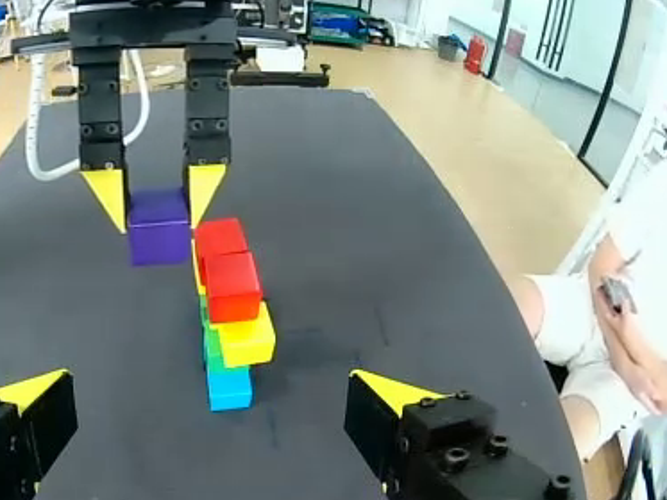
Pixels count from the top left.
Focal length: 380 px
Would you say pixel (113,486) lies more than 10 centimeters from where the camera is? Return a boolean.
true
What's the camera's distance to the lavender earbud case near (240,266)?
not in the image
What distance is pixel (140,372) from the camera at?
26.5 centimeters
Estimate how far from the lens the red cubes near (227,261) is.
21.7 centimeters
